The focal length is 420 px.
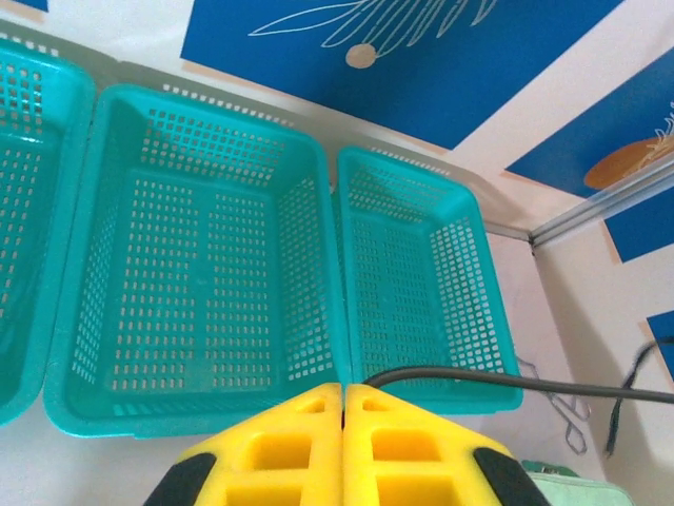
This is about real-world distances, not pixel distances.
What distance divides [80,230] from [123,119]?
0.497 feet

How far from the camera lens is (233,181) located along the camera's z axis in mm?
565

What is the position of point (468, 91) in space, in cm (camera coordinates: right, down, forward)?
(17.4, -21.5, 55.1)

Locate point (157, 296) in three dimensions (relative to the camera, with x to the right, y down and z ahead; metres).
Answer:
(-0.201, 0.049, 0.460)

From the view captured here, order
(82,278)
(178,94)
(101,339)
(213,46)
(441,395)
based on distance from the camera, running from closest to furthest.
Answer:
(82,278) → (101,339) → (213,46) → (178,94) → (441,395)

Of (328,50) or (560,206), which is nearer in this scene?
(328,50)

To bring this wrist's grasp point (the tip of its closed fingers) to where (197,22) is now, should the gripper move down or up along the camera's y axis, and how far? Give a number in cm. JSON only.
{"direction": "up", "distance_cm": 27.5}

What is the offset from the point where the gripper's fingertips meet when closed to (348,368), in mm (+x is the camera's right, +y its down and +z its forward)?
(9, 84, 332)

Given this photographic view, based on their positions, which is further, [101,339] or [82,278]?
[101,339]

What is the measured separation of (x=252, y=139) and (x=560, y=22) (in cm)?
38.5

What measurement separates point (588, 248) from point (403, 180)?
1.608 ft

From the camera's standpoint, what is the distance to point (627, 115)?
623 millimetres

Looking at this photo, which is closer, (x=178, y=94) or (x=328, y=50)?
(x=328, y=50)

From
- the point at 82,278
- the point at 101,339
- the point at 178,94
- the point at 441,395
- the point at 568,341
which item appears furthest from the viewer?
the point at 568,341

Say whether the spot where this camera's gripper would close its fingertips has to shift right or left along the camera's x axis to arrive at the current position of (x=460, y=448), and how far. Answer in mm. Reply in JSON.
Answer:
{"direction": "right", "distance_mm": 17}

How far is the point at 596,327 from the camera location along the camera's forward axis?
2.702 ft

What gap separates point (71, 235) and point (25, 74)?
19.6 centimetres

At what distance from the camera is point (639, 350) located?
753 millimetres

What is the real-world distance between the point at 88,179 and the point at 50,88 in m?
0.13

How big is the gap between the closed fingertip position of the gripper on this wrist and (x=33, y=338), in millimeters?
312

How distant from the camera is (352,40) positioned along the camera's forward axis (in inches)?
18.42

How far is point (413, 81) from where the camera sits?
52.9cm

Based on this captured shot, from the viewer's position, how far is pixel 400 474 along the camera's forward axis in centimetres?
5.8

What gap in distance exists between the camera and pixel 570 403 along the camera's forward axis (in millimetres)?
738

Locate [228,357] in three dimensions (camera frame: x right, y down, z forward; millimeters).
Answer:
(-125, 120, 472)

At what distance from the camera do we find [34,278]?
1.278ft

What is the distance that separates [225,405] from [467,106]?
48.9 centimetres
